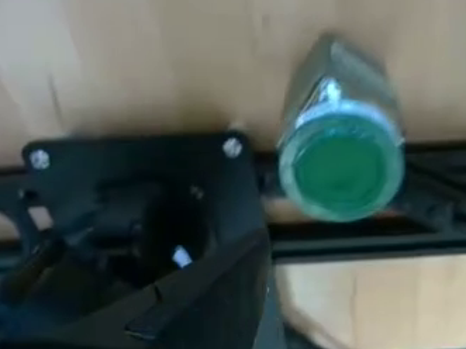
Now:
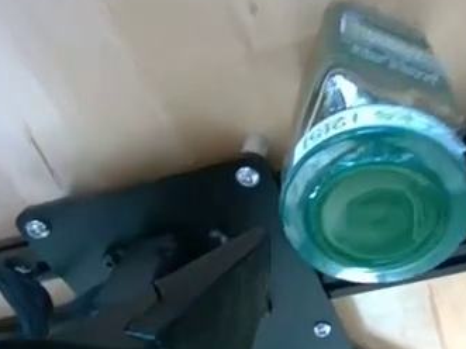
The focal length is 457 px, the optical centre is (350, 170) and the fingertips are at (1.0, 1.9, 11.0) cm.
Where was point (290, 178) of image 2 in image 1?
[289, 139]
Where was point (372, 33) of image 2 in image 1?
[352, 57]
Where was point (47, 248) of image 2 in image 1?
[42, 179]
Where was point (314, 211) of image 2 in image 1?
[301, 165]
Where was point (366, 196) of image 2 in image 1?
[336, 161]
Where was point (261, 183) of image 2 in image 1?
[242, 155]
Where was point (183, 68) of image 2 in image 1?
[198, 54]
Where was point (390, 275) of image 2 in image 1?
[341, 215]
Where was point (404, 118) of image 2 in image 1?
[368, 116]
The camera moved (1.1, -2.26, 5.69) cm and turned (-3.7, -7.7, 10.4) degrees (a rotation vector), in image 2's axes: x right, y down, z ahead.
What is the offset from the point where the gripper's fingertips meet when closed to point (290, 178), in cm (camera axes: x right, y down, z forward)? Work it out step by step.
Match in image 1: (289, 139)
Lens distortion: small
Without the rotation = (289, 139) rotated by (3.7, 7.7, -10.4) degrees = (343, 116)
Parallax in y = 116 - 178 = -62 px
Pixels from centre = 116 - 170 = -54 px
Depth = (focal length * move down - pixels from centre * move ahead) / parallax = (457 * (-2.26) - (-54) * 5.69) / (-62) = (-1032.82 - (-307.26)) / (-62) = -725.56 / (-62) = 11.7 cm
Right of the camera = (x - centre x) * depth / focal length = (290 - 350) * 11.7 / 457 = -1.5 cm
Down from the camera = (y - centre y) * depth / focal length = (178 - 170) * 11.7 / 457 = 0.2 cm
From the fingertips = (right, down, depth) - fingertips = (-1.5, 0.2, 11.7) - (1.0, 1.9, 11.0) = (-2.5, -1.7, 0.7) cm
Between the fingers? maybe
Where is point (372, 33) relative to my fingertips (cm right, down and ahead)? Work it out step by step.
Match in image 1: (352, 57)
Lens distortion: small
Without the rotation = (352, 57) rotated by (3.7, 7.7, -10.4) degrees = (390, 20)
Parallax in x = 390 - 372 = 18 px
Pixels from centre = 390 - 350 = 40 px
Depth = (focal length * move right - pixels from centre * move ahead) / parallax = (457 * 1.1 - 40 * 5.69) / 18 = (502.7 - 227.6) / 18 = 275.1 / 18 = 15.3 cm
Right of the camera = (x - centre x) * depth / focal length = (372 - 350) * 15.3 / 457 = 0.7 cm
Down from the camera = (y - centre y) * depth / focal length = (33 - 170) * 15.3 / 457 = -4.6 cm
From the fingertips = (right, down, depth) - fingertips = (0.7, -4.6, 15.3) - (1.0, 1.9, 11.0) = (-0.3, -6.5, 4.3) cm
Between the fingers? no
